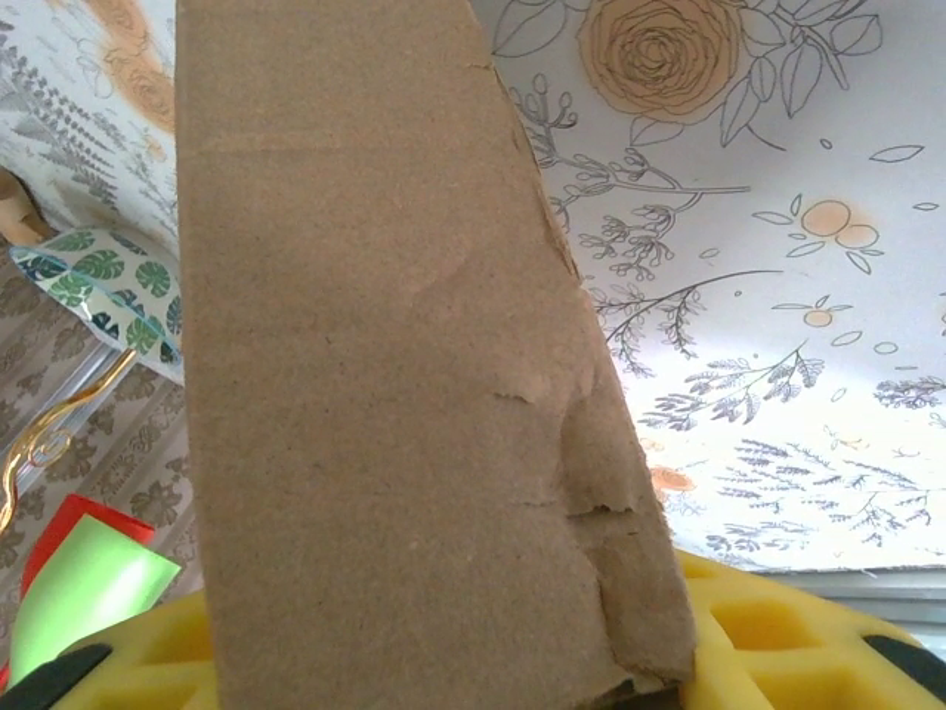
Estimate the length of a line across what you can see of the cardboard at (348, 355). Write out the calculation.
Physical size ~ 4.8 cm
Endpoints: (184, 366), (605, 340)
Size in pixels = sqrt((605 - 184)**2 + (366 - 340)**2) = 422 px
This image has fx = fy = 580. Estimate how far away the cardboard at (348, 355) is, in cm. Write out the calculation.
Depth = focal length * physical size / size in pixels = 580 * 4.8 / 422 = 6.6 cm
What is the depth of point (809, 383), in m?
0.214
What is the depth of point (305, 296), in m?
0.066
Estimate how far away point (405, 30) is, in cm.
8.3
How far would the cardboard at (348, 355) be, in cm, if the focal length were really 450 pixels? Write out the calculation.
Depth = focal length * physical size / size in pixels = 450 * 4.8 / 422 = 5.1 cm
